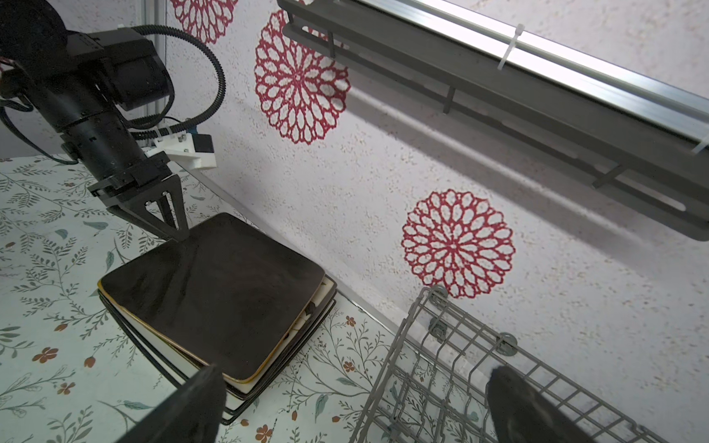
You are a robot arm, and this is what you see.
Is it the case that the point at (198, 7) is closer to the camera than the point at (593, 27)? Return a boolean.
false

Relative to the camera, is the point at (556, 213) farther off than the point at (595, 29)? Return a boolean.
true

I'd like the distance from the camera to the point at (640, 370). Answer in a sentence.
From where the picture was taken, the point at (640, 370) is about 35.7 cm away.

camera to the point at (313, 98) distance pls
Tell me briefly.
The camera depth at the point at (313, 98) is 48.7 cm.

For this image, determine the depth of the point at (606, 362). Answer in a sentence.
The z-distance from the camera to the point at (606, 362) is 37.3 cm.

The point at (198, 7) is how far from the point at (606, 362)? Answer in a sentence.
The distance separating the point at (606, 362) and the point at (198, 7) is roughly 89.1 cm.

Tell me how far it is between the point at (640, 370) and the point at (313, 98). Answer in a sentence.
Taking depth into account, the point at (640, 370) and the point at (313, 98) are 60.5 cm apart.

